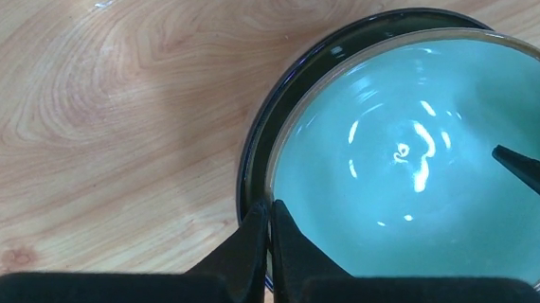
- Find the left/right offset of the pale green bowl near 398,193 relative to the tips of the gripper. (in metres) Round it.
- 0.05 m to the right
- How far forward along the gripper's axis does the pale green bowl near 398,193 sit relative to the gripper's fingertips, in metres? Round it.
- 0.02 m
